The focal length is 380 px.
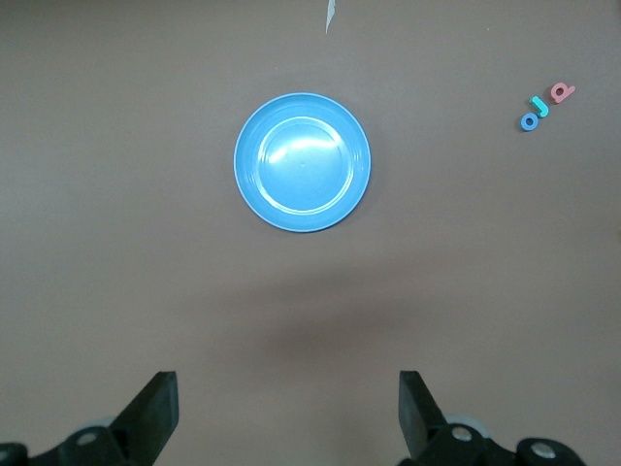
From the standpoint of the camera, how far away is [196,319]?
59.2cm

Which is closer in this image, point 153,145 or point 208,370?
point 153,145

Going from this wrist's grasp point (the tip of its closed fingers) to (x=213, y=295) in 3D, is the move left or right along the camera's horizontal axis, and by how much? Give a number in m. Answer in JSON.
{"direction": "left", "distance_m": 0.145}

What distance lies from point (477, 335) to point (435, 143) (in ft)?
1.006

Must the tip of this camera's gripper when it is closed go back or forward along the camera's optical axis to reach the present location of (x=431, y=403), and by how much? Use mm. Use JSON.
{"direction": "back", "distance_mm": 42}

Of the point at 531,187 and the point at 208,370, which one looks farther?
the point at 208,370

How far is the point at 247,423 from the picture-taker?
0.610m

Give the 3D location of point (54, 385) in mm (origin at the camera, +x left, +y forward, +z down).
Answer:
(421, 607, 242)

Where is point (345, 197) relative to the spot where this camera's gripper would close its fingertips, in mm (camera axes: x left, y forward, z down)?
(-58, 394, -121)

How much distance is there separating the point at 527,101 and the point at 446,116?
4.76 inches

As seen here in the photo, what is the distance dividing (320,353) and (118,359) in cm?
32.5

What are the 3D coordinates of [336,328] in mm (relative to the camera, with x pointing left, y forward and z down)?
(-36, 590, 143)

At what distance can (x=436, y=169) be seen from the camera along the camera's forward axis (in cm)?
56.2

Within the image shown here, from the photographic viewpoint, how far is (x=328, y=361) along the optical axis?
0.596 metres

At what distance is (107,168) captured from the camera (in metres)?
0.566

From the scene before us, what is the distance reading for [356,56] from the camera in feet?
1.786

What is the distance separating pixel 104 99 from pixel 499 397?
2.519ft

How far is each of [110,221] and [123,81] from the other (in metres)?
0.211

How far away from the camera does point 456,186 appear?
565 millimetres

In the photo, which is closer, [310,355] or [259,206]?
[259,206]

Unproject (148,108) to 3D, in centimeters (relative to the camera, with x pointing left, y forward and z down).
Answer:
(24.4, 55.5, -19.2)

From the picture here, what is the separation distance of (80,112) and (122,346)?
1.201 ft

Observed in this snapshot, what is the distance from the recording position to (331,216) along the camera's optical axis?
558 mm

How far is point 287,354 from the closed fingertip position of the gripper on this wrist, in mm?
450

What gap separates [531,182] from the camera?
0.563m
